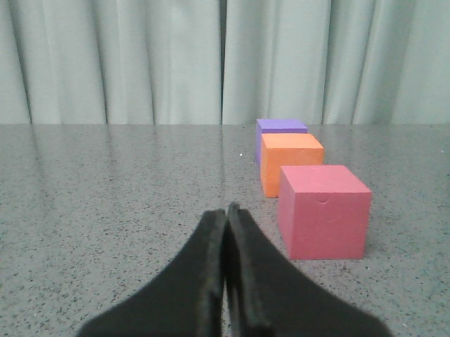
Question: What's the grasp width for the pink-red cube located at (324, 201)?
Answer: Maybe 8.0 cm.

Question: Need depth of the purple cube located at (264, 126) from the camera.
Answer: The camera is 46.6 cm from the purple cube located at (264, 126).

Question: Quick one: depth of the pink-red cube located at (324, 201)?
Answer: That's 26.6 cm.

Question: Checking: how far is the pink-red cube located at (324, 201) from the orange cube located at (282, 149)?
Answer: Just about 11.7 cm.

